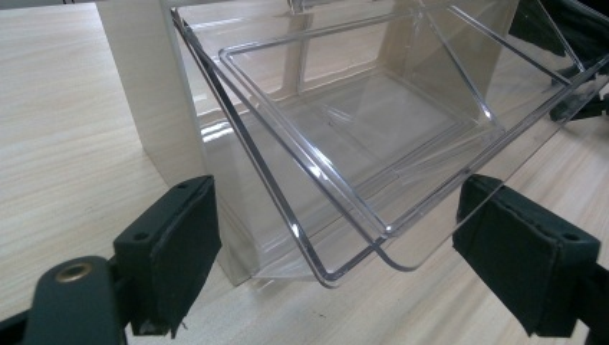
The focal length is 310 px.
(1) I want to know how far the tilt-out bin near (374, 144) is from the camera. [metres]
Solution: I'd say 0.251 metres.
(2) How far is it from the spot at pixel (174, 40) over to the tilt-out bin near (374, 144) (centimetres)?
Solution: They're about 18.1 centimetres apart.
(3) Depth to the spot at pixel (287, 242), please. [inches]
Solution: That's 7.1 inches.
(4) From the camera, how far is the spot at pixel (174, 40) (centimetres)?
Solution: Estimated at 9.9 centimetres.
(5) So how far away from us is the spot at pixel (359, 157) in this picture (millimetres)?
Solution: I'd say 239 millimetres.
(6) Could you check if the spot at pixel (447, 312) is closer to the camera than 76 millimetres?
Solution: No
